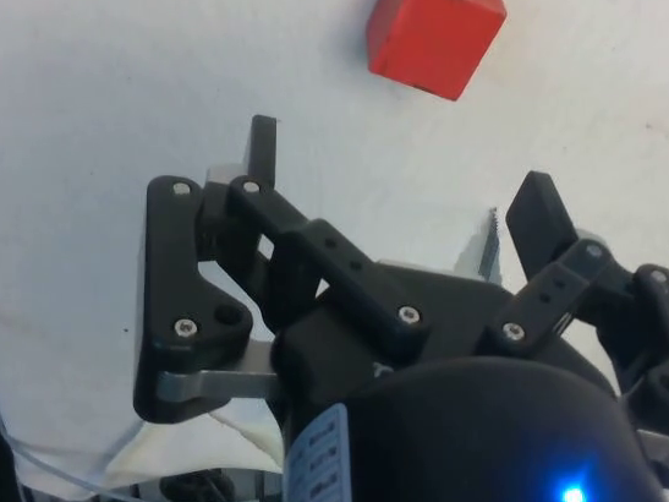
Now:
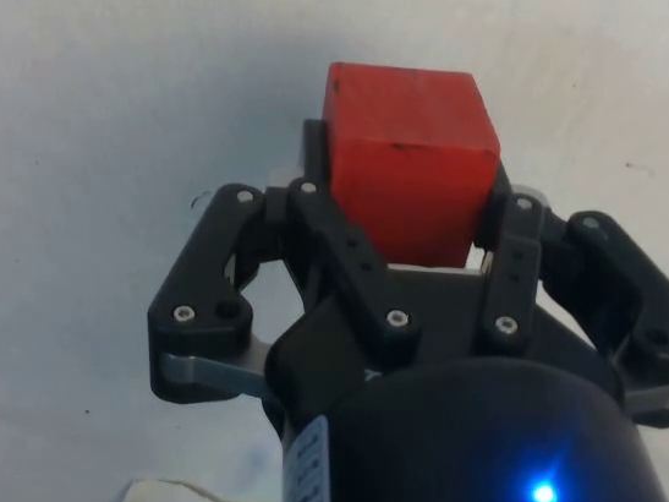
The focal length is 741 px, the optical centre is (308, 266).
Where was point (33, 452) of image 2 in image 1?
[66, 369]
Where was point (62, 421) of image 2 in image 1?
[101, 339]
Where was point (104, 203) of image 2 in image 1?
[182, 124]
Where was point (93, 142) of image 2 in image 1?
[183, 64]
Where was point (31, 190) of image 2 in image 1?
[118, 105]
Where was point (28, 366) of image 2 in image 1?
[80, 280]
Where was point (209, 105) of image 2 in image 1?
[294, 38]
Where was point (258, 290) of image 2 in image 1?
hidden
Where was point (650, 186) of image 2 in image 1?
[664, 148]
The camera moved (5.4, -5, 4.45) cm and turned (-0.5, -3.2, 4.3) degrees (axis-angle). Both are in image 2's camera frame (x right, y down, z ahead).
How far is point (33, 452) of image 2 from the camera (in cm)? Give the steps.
Match in image 1: (66, 369)
Lens distortion: small
With the camera's turn undone = (66, 369) rotated by (0.5, 3.2, -4.3) degrees = (119, 377)
Parallax in x = 119 - 33 = 86 px
Pixels from centre = 119 - 308 = -189 px
Depth = (focal length * move right - pixels from centre * move ahead) / parallax = (741 * 5.4 - (-189) * 4.45) / 86 = (4001.4 - (-841.05)) / 86 = 4842.45 / 86 = 56.3 cm
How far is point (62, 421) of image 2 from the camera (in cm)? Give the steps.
Match in image 1: (101, 339)
Lens distortion: small
With the camera's turn undone = (101, 339) rotated by (0.5, 3.2, -4.3) degrees = (151, 345)
Parallax in x = 151 - 62 = 89 px
Pixels from centre = 151 - 308 = -157 px
Depth = (focal length * move right - pixels from centre * move ahead) / parallax = (741 * 5.4 - (-157) * 4.45) / 89 = (4001.4 - (-698.65)) / 89 = 4700.05 / 89 = 52.8 cm
